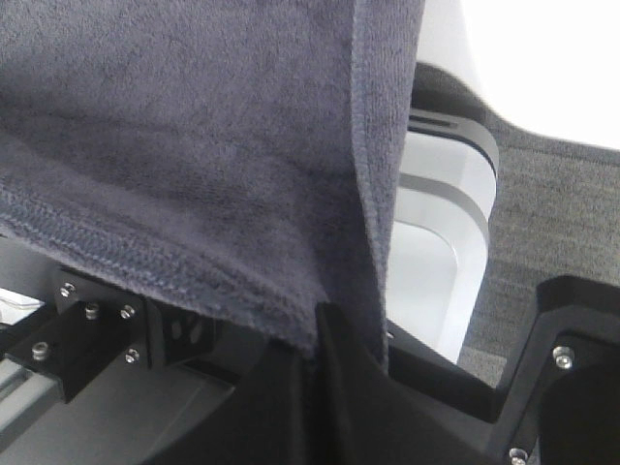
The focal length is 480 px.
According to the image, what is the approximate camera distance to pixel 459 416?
0.295m

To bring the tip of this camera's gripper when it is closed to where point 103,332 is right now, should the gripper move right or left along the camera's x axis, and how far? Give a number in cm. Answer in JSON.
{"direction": "left", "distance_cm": 13.6}

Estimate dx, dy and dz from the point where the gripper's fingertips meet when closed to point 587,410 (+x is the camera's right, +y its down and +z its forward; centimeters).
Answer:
(11.1, 4.6, 7.5)

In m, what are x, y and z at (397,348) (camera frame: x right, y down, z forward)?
(0.058, 0.088, 0.323)

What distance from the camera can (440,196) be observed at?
0.452m

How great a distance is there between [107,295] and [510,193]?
885mm

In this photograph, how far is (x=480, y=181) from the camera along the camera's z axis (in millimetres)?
587

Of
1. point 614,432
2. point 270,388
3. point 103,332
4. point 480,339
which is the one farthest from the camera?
point 480,339

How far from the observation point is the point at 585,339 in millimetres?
218

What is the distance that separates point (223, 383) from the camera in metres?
0.405

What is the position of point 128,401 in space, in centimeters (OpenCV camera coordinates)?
(-14.9, 15.2, 40.0)

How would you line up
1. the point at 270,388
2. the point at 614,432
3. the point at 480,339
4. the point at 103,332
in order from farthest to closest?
the point at 480,339 → the point at 103,332 → the point at 614,432 → the point at 270,388

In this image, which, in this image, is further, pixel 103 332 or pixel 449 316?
pixel 449 316

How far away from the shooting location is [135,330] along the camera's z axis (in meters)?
0.330

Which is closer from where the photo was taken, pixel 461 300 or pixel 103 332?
pixel 103 332

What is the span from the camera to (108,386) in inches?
16.22

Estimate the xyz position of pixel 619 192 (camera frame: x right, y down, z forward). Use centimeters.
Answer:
(59.5, -4.5, 94.3)

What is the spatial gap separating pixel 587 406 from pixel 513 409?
0.126 ft

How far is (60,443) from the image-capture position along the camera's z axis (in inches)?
14.86

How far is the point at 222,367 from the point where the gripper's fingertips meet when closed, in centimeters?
31.0

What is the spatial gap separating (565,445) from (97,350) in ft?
0.871

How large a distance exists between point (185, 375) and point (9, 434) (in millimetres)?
166

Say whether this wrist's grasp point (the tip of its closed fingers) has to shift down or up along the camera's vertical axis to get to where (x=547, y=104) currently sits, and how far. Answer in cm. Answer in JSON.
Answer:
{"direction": "up", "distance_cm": 8.1}

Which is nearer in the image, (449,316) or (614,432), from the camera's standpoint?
(614,432)

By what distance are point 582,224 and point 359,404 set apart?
1.061 metres

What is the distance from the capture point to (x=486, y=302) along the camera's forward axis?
1141 mm

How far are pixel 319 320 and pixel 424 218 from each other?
35.0 cm
